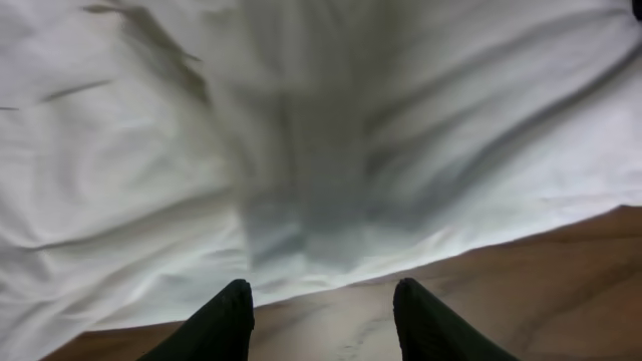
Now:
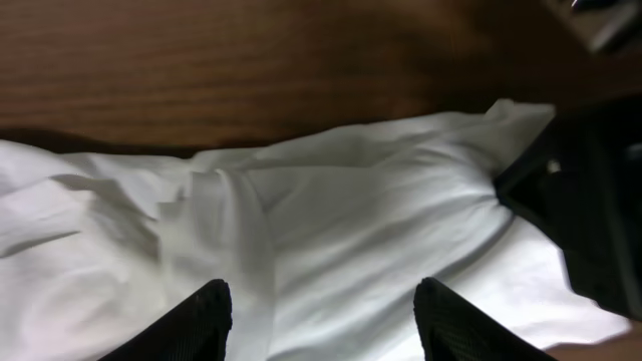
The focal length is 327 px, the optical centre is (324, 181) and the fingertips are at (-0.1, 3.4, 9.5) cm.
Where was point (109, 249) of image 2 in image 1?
[150, 94]
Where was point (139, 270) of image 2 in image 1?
[188, 113]
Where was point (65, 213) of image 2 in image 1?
[97, 56]
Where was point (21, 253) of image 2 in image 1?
[58, 103]
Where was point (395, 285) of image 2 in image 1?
[497, 120]
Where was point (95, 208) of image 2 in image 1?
[128, 31]
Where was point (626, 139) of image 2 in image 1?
out of view
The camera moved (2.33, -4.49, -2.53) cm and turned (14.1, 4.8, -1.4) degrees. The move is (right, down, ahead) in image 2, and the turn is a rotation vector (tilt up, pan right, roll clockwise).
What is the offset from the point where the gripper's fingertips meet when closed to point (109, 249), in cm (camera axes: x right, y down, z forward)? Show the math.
Same point in image 1: (150, 94)
Lens distortion: small
Without the rotation = (150, 94) rotated by (-14.1, -4.8, 1.4) degrees = (122, 170)
Disparity in y = 170 - 249 = -79 px
Pixels from centre = 170 - 181 = -11 px
Depth = (focal length * move down - pixels from centre * move ahead) / disparity = (327 * (-4.49) - (-11) * (-2.53)) / (-79) = (-1468.23 - 27.83) / (-79) = -1496.06 / (-79) = 18.9 cm
Right of the camera = (x - centre x) * depth / focal length = (109 - 324) * 18.9 / 327 = -12.4 cm
Down from the camera = (y - centre y) * depth / focal length = (249 - 181) * 18.9 / 327 = 3.9 cm
Offset = (right, down, depth) - fingertips = (-12.4, 3.9, 18.9) - (-0.1, 3.4, 9.5) = (-12.3, 0.5, 9.4) cm
Would closing now pinch that exact spot? no
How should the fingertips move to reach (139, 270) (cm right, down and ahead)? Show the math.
Same point in image 1: (188, 113)
Lens distortion: small
Without the rotation = (188, 113) rotated by (-14.1, -4.8, 1.4) degrees = (159, 190)
Disparity in y = 190 - 270 = -80 px
Pixels from centre = 190 - 181 = 9 px
Depth = (focal length * move down - pixels from centre * move ahead) / disparity = (327 * (-4.49) - 9 * (-2.53)) / (-80) = (-1468.23 - (-22.77)) / (-80) = -1445.46 / (-80) = 18.1 cm
Right of the camera = (x - centre x) * depth / focal length = (139 - 324) * 18.1 / 327 = -10.2 cm
Down from the camera = (y - centre y) * depth / focal length = (270 - 181) * 18.1 / 327 = 4.9 cm
Offset = (right, down, depth) - fingertips = (-10.2, 4.9, 18.1) - (-0.1, 3.4, 9.5) = (-10.1, 1.5, 8.6) cm
Would closing now pinch that exact spot? no
